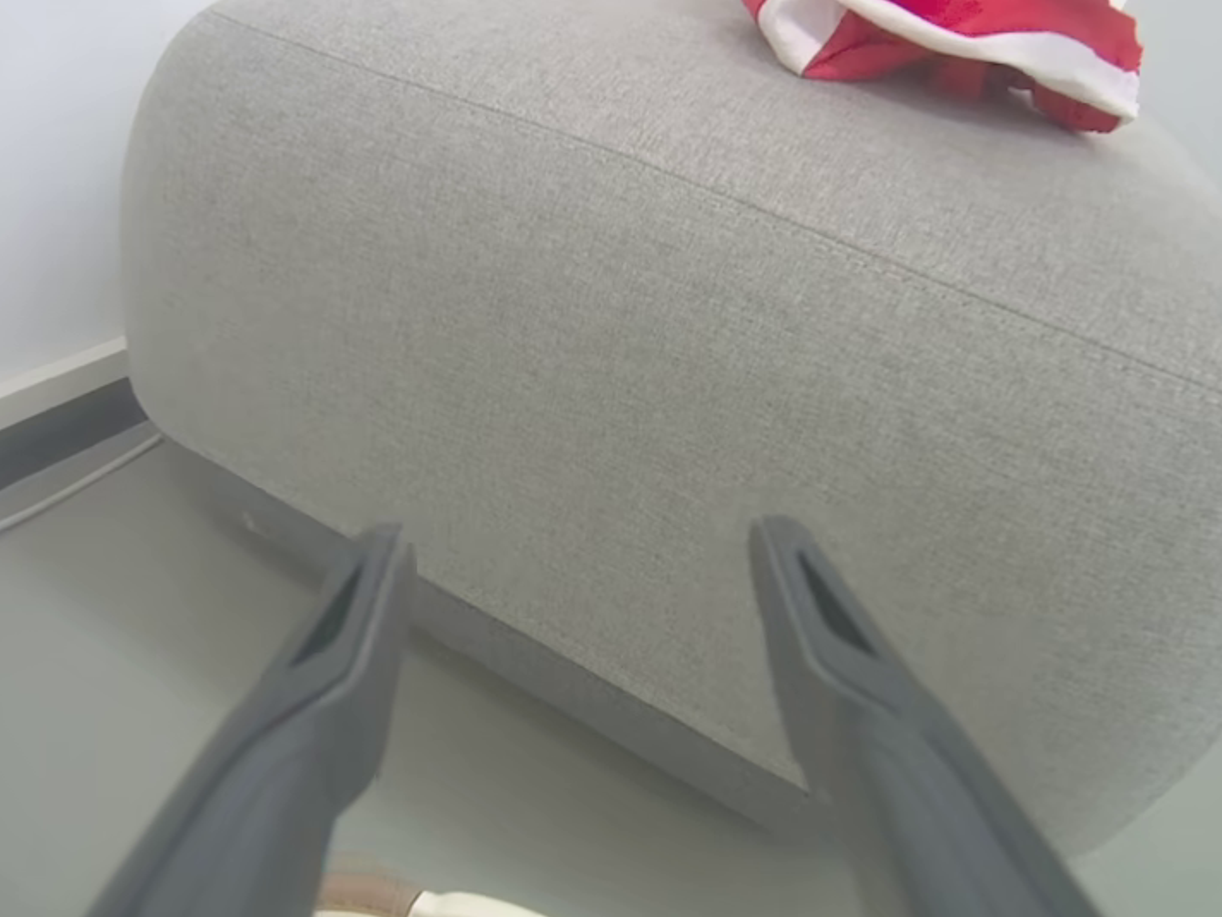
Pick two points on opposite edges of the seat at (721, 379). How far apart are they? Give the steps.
Actual size ≈ 30.7 cm
Endpoints: (594, 726), (829, 86)
Size in the image = √((829 − 594)² + (726 − 86)²) = 682 px
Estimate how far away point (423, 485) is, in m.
0.380
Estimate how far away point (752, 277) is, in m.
0.295
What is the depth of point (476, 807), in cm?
44.7
